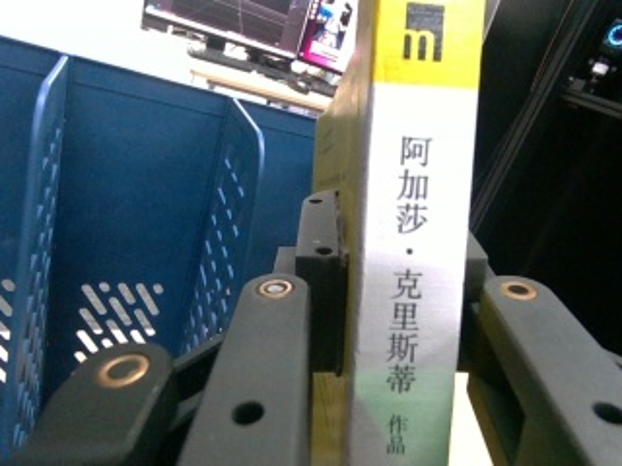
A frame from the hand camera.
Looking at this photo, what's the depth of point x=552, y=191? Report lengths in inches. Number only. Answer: 54.7
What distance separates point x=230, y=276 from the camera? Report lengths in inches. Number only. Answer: 8.5
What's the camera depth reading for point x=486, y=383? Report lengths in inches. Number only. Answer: 3.0
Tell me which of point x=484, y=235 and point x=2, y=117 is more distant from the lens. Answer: point x=484, y=235
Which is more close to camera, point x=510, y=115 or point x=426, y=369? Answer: point x=426, y=369
